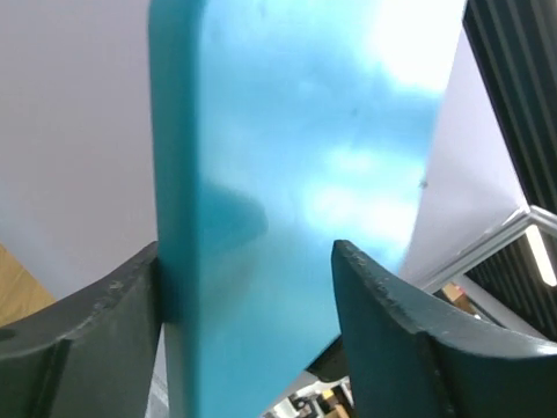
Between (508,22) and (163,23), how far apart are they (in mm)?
2761

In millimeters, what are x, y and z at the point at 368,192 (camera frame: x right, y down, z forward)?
(38, -7, 195)

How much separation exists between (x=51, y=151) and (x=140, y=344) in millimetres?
756

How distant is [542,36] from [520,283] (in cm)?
285.7

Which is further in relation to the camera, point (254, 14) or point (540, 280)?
point (540, 280)

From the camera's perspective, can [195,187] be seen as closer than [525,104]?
Yes

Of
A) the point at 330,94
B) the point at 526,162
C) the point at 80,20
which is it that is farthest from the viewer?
the point at 526,162

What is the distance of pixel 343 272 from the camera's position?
128 millimetres

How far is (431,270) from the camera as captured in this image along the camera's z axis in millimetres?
1103

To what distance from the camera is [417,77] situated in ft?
0.647

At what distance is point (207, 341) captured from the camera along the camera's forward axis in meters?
0.131

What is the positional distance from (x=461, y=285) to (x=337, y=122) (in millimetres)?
5314

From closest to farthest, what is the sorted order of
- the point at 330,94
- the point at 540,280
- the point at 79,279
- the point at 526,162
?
the point at 330,94, the point at 79,279, the point at 526,162, the point at 540,280

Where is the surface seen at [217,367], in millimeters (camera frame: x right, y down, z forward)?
(-19, 49, 140)

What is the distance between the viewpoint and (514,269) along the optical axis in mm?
4376

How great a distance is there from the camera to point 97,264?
2.811 ft

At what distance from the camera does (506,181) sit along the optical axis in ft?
3.475

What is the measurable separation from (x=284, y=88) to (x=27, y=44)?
73.8 centimetres

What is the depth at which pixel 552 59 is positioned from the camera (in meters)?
2.256

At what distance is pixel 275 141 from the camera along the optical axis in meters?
0.126

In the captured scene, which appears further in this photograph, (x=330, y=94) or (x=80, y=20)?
(x=80, y=20)

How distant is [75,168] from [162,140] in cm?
75.7

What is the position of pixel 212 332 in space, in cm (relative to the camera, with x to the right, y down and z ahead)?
(-2.0, 3.6, 13.2)
